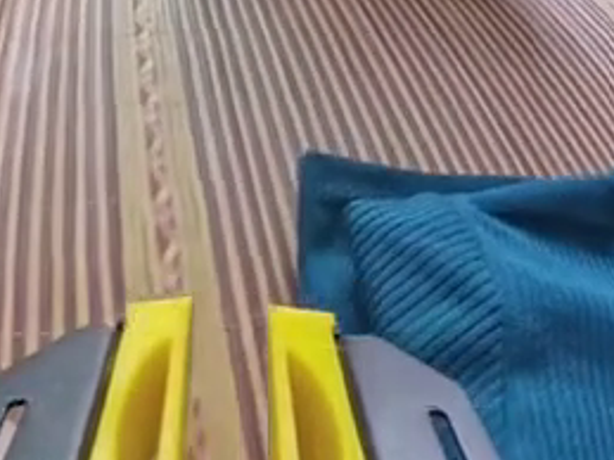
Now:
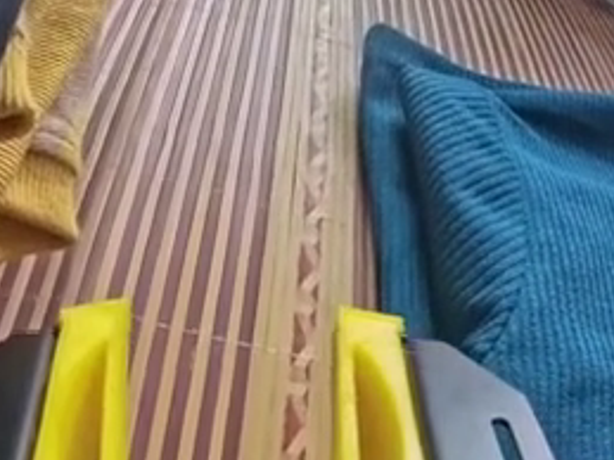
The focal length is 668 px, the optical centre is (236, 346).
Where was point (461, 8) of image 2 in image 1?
[297, 15]
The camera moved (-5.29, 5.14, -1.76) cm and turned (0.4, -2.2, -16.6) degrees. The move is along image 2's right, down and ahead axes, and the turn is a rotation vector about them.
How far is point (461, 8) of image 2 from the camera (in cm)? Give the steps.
Match in image 1: (297, 15)
Lens distortion: too large to triangulate
Depth by eye ~ 51.4 cm
